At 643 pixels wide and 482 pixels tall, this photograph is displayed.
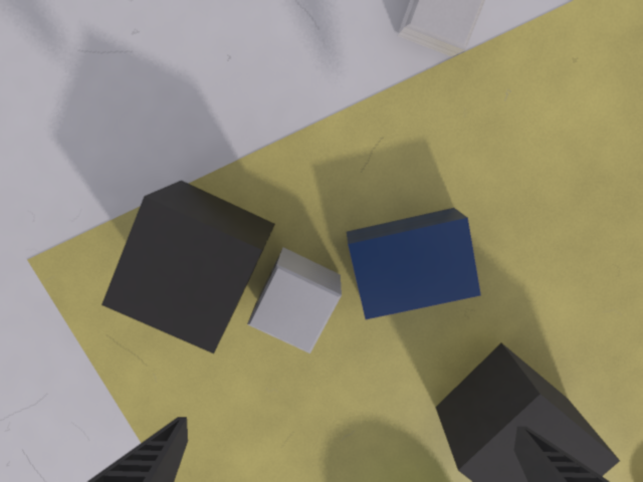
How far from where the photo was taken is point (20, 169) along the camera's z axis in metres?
0.214

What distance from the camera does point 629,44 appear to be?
0.649 ft

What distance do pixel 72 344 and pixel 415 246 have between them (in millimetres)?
164

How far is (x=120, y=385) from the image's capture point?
0.238m

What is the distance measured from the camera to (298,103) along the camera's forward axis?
206mm

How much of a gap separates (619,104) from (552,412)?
0.411 feet

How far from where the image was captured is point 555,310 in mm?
225

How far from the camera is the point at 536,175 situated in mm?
211

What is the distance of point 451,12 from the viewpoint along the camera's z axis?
0.175 m

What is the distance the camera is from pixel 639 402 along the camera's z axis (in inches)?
9.26

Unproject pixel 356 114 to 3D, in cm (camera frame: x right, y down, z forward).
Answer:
(1.4, -5.2, 20.6)

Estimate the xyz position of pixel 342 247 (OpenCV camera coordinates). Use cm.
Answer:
(0.9, 0.3, 22.0)

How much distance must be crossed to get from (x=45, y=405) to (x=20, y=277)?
6.5cm

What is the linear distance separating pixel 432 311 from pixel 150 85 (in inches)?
6.10

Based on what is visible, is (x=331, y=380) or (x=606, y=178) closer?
(x=606, y=178)

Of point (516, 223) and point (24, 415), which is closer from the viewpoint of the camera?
point (516, 223)
